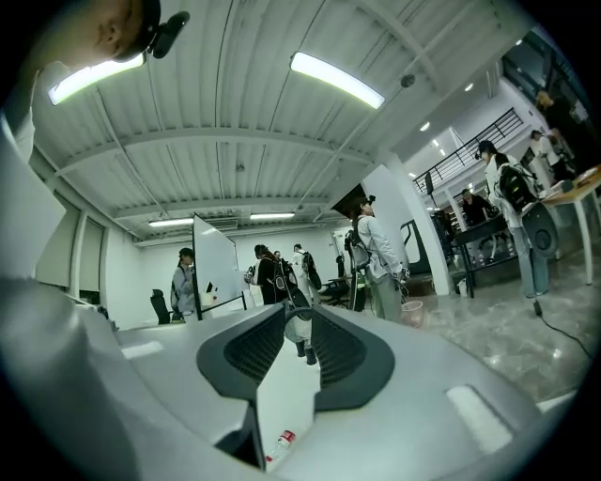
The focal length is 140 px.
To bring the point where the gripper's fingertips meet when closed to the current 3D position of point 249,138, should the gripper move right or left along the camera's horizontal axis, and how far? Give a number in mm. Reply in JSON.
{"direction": "left", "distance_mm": 617}

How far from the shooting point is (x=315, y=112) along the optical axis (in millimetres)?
1509

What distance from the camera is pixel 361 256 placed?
120.7 cm

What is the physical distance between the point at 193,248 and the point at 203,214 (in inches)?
105.96

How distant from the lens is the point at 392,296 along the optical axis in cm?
103.8

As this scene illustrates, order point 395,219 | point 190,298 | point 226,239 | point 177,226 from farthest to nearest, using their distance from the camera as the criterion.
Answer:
point 177,226 > point 395,219 > point 226,239 > point 190,298

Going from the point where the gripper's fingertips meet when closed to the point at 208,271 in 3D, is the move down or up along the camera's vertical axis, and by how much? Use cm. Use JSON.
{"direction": "down", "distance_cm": 26.1}

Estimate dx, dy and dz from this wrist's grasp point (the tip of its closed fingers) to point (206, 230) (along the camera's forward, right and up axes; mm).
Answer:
(1195, -949, 118)

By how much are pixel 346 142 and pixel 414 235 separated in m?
2.114

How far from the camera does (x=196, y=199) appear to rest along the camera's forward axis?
255.0 centimetres

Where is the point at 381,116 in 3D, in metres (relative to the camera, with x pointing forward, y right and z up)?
(1.622, 1.280, 1.884)

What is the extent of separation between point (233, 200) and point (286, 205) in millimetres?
1276

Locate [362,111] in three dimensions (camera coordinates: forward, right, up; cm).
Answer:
(153.8, 89.5, 180.0)

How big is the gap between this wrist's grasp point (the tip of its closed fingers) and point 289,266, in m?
1.738

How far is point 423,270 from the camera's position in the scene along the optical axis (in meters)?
2.121

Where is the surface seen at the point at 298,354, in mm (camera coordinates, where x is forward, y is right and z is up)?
(585, -7, -583)

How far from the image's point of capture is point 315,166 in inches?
102.83

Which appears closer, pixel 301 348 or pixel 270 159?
pixel 301 348

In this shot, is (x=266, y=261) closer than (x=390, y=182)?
Yes

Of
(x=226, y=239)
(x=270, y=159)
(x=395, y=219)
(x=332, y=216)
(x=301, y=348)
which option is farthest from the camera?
(x=332, y=216)

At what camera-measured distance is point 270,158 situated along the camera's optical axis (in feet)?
7.080

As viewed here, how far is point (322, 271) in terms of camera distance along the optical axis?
4503mm

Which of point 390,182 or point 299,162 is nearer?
point 299,162

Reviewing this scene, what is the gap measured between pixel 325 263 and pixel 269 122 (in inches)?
161.97

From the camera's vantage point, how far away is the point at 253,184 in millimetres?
2678

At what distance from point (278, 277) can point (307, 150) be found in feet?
6.719

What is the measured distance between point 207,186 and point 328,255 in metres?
4.000
